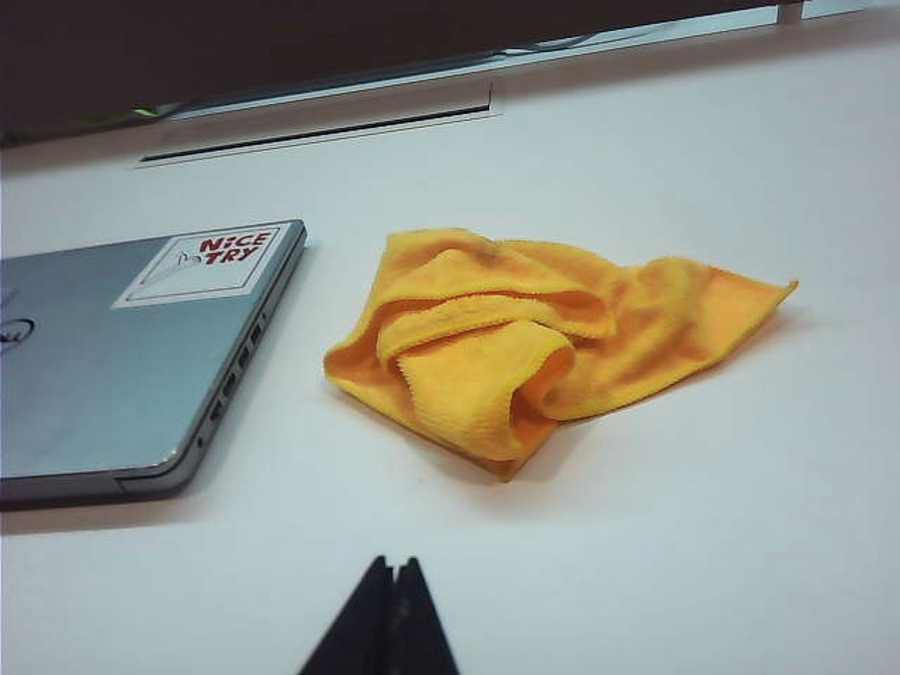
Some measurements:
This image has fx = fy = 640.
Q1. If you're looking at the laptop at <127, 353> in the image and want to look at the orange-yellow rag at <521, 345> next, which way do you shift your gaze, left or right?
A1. Right.

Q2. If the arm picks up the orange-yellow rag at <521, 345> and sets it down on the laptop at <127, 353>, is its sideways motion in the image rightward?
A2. No.

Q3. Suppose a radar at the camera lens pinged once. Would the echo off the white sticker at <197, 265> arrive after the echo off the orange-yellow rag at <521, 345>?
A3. Yes.

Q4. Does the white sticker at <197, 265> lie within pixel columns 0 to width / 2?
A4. Yes.

